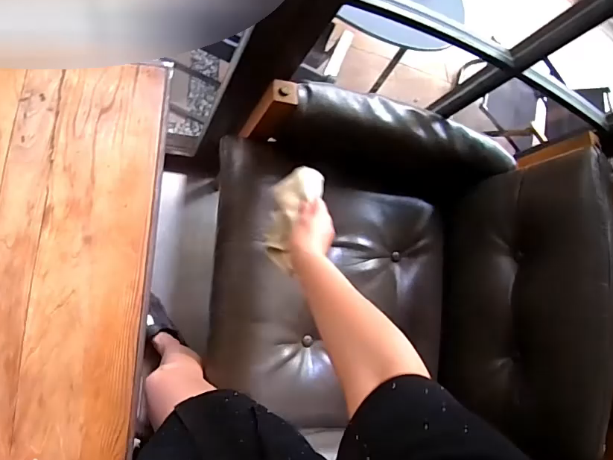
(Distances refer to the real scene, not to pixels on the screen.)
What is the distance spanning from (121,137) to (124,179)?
6.2 cm

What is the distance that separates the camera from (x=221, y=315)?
867 millimetres

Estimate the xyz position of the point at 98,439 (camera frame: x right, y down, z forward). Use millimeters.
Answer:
(-259, 273, 505)

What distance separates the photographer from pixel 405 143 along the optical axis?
93.0 centimetres

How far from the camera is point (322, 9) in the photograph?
623 mm

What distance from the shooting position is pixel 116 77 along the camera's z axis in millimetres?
608

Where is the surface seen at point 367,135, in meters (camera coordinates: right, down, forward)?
(0.128, -0.183, 0.890)

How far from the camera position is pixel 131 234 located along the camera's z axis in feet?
1.888

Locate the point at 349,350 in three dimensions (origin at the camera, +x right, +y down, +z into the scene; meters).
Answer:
(0.046, 0.114, 0.442)

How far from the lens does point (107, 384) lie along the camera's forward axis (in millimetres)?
525

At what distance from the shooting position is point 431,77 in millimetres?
2028

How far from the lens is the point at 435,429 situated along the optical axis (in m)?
0.258

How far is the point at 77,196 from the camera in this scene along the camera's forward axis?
1.827 feet
